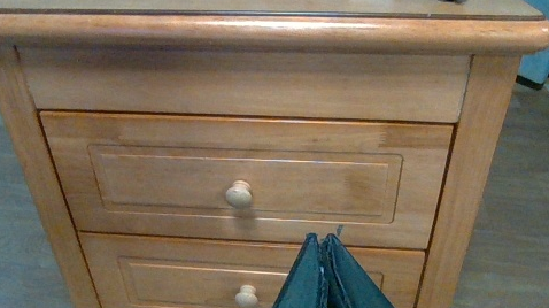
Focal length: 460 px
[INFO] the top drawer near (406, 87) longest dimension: 36.7cm
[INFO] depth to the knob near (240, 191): 41.5cm
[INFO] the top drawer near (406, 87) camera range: 36.2cm
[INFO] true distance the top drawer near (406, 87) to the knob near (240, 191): 16.9cm
